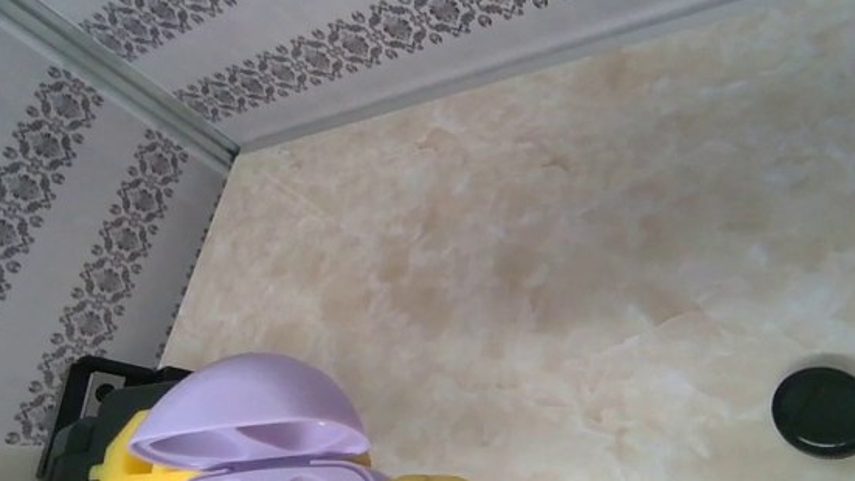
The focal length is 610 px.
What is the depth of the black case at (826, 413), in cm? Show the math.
True size ≈ 4.8 cm
Opposite edges: (826, 366), (826, 458)
Size in the image = 458 − 366 = 92 px
Distance from the camera = focal length × true size / size in the image = 610 × 4.8 / 92 = 31.8 cm
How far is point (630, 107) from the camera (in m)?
0.502
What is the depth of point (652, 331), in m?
0.413
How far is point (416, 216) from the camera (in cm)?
59.7
